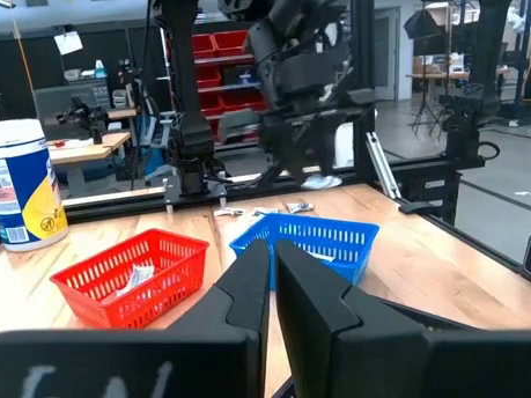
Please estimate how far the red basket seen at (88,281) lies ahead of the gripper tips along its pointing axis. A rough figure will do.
Still 28 cm.
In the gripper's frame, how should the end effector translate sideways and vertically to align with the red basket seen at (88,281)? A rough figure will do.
It's 19 cm to the left and 19 cm down in the gripper's frame.
